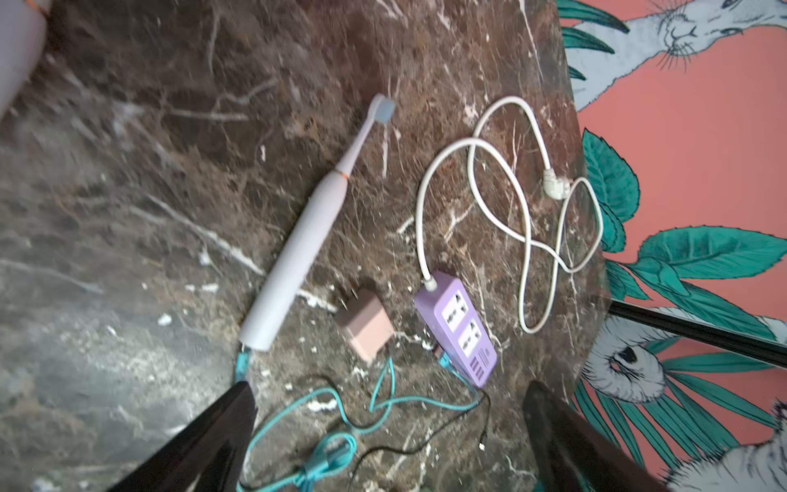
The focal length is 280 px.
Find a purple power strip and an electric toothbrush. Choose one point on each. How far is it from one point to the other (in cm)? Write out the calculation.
Purple power strip: at (446, 310), depth ≈ 29.9 cm
Electric toothbrush: at (274, 299), depth ≈ 19.8 cm
Offset across the image ≈ 14.9 cm
Depth offset = 29.9 − 19.8 = 10.1 cm
Total distance = √(offset across the image² + depth offset²) = √(14.9² + 10.1²) = 18.0 cm
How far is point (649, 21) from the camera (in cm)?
38.2
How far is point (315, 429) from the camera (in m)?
0.26
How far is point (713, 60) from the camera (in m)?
0.37
